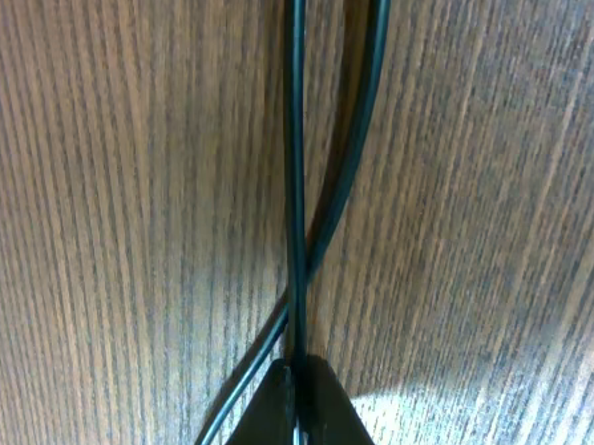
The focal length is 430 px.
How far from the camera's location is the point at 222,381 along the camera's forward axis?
0.332ft

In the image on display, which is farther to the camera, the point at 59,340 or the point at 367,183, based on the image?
the point at 59,340

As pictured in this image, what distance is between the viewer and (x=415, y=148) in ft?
0.25

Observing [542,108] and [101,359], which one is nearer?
[542,108]

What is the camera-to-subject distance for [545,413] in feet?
0.27

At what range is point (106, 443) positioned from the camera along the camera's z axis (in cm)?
11.7

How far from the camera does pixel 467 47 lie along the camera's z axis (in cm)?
7.0

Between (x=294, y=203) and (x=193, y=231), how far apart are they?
2.4 centimetres

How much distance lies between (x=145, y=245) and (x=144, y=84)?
1.35 inches

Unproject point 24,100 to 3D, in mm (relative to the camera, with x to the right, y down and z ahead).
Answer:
(-60, -27, 95)

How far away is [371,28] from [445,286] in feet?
0.16

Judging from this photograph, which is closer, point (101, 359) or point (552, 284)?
point (552, 284)

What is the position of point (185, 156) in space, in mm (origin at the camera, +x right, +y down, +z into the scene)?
(-23, -14, 88)

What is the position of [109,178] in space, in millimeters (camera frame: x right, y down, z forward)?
(-41, -10, 94)

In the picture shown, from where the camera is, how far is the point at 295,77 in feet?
0.25

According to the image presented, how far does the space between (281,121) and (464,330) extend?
0.175 ft

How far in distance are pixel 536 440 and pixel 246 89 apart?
0.295ft

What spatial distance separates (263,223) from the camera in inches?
3.45

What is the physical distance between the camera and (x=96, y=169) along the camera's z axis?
95 mm

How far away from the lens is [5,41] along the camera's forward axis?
9.2 cm
